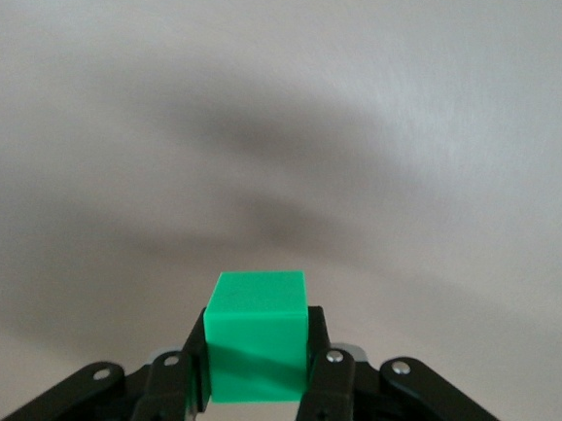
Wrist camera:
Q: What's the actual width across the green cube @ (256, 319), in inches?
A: 1.3
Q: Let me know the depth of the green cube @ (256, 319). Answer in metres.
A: 0.115
